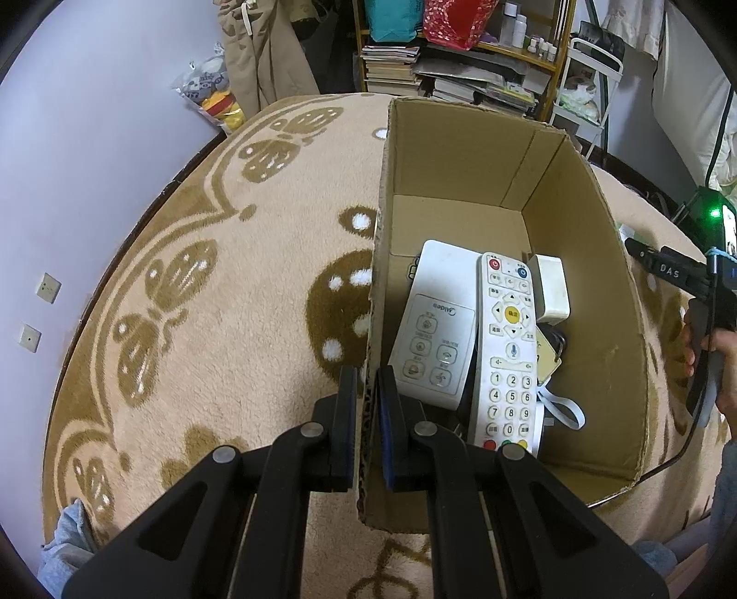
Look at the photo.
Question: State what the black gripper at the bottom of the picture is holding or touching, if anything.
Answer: The gripper has its jaws on either side of the cardboard box's near left edge.

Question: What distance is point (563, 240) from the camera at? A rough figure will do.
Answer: 7 inches

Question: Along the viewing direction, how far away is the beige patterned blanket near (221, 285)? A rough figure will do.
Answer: 10 inches

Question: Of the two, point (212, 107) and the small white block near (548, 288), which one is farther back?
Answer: point (212, 107)

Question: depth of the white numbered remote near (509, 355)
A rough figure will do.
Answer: 6 inches

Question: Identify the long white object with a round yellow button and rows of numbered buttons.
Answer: It is a remote control.

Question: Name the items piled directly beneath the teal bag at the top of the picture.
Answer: A stack of books or papers

